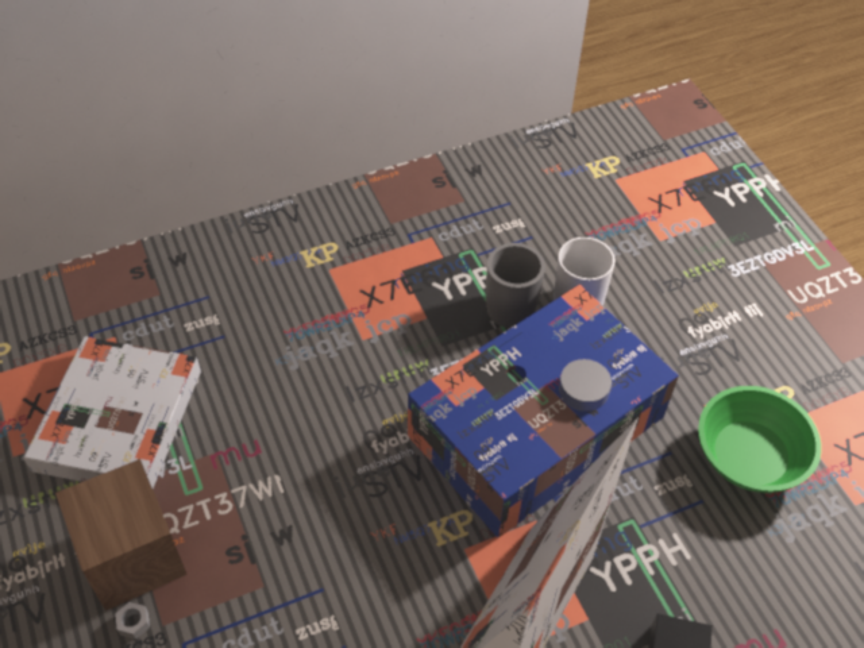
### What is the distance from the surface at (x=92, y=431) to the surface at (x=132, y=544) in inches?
5.1

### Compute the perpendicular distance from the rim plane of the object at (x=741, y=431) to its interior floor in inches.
0.9

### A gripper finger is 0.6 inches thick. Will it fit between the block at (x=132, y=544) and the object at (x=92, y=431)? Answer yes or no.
No.

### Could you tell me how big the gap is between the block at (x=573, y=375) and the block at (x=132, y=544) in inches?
7.2

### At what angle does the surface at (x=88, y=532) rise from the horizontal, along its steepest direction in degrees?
0

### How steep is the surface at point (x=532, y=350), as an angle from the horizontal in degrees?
0

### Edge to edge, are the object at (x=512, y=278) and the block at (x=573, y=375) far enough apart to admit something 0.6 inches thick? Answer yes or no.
Yes.

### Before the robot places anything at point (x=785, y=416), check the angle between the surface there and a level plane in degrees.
61

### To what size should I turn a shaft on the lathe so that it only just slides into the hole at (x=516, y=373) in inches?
0.6

